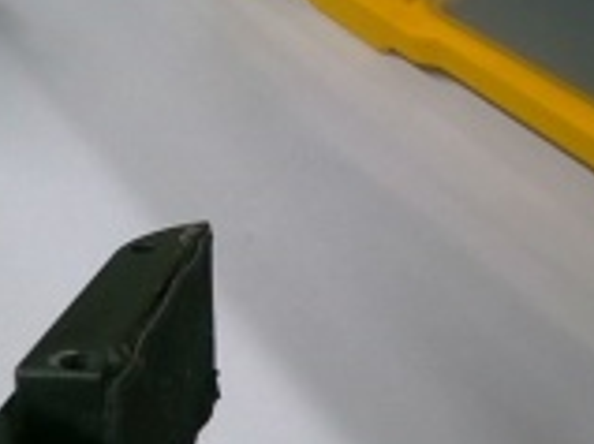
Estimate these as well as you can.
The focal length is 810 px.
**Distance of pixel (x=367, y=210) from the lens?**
27.9 centimetres

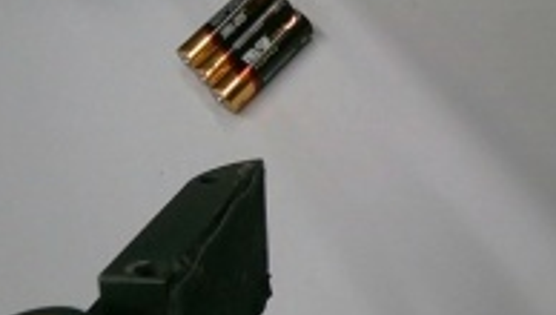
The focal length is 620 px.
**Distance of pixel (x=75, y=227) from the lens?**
25.9 centimetres

